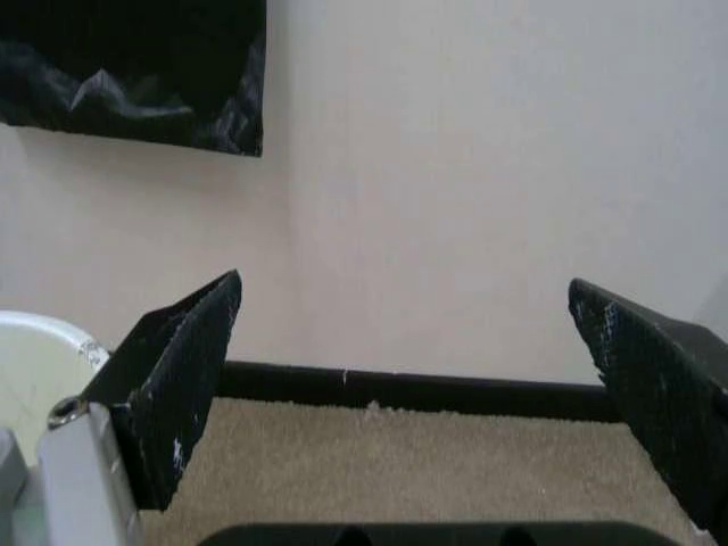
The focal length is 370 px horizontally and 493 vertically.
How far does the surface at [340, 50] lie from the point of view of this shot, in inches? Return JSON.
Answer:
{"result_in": 16}
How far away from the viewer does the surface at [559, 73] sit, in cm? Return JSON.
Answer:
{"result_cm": 42}
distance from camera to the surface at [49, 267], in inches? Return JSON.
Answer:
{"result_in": 20}
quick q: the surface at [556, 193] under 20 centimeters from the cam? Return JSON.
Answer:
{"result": false}
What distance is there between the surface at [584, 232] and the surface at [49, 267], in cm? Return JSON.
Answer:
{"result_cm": 73}
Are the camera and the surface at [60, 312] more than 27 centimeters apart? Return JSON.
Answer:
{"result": true}
